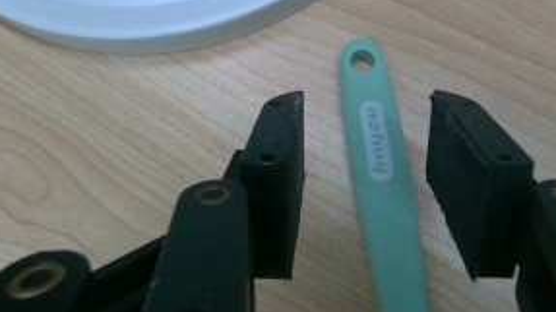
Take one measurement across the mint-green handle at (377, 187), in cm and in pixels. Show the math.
Physical size ≈ 1.8 cm
Edges: (352, 192), (411, 181)
Size in pixels = √((411 − 352)² + (192 − 181)²) = 60 px
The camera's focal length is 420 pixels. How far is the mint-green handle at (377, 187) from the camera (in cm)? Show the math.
Distance from the camera = focal length × physical size ÷ size in pixels = 420 × 1.8 ÷ 60 = 12.6 cm
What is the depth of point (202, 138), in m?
0.14
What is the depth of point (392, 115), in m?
0.13
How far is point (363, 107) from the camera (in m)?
0.13
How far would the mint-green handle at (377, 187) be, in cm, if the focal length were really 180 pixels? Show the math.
Distance from the camera = focal length × physical size ÷ size in pixels = 180 × 1.8 ÷ 60 = 5.4 cm
